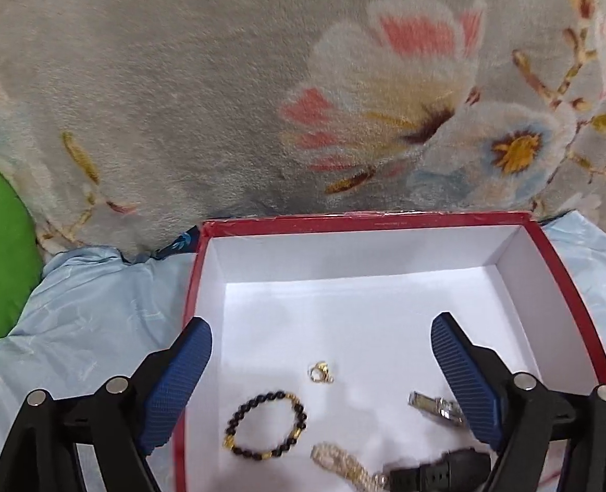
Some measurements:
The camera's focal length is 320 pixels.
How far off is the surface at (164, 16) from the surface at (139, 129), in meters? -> 0.111 m.
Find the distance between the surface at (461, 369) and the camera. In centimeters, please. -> 8.7 cm.
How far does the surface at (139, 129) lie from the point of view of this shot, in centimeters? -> 25.9 cm.
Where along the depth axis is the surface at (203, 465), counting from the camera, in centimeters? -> 17.7 cm.
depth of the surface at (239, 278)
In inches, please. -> 12.6 in.
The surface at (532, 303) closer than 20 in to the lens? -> Yes.
